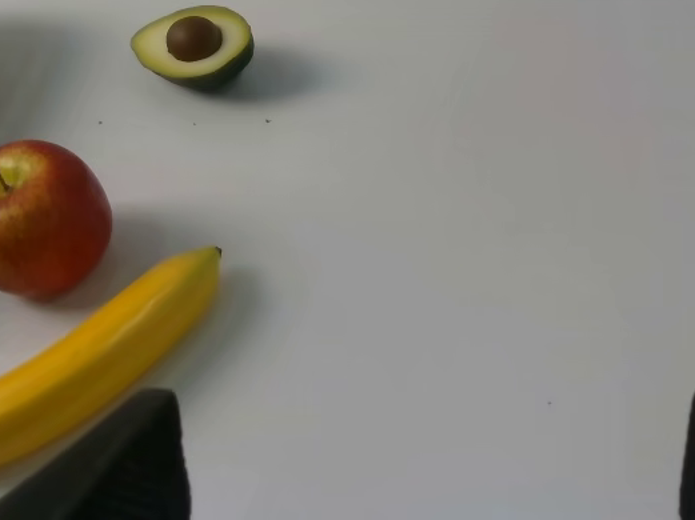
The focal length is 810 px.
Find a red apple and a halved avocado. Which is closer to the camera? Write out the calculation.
Red apple: at (39, 218), depth ≈ 41.2 cm
Halved avocado: at (194, 44), depth ≈ 54.8 cm
Depths: 41.2 < 54.8
Closer: red apple
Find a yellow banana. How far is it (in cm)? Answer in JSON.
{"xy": [94, 352], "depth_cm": 39.4}
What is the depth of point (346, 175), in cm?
51.3
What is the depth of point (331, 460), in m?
0.390
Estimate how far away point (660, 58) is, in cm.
58.5
